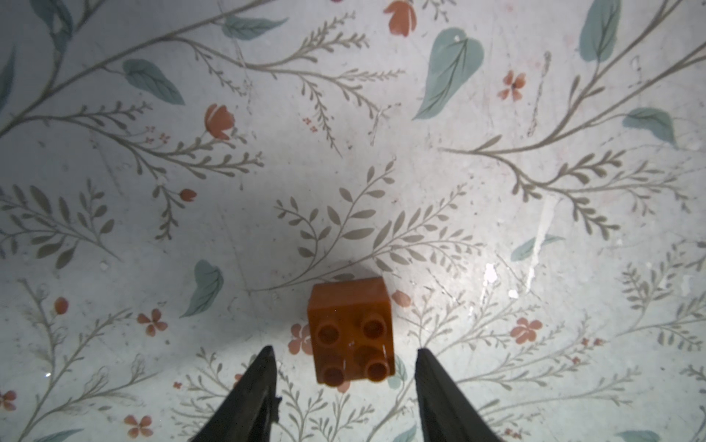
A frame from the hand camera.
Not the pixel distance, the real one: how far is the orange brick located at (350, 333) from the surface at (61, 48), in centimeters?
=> roughly 14.2 cm
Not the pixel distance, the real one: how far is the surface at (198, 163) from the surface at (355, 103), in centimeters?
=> roughly 6.6 cm
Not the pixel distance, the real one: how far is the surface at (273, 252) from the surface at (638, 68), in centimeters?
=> roughly 16.1 cm
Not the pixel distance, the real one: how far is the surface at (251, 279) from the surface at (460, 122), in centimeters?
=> roughly 10.6 cm
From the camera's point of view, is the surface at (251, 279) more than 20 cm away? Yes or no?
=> no
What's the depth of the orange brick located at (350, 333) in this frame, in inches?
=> roughly 3.6 in
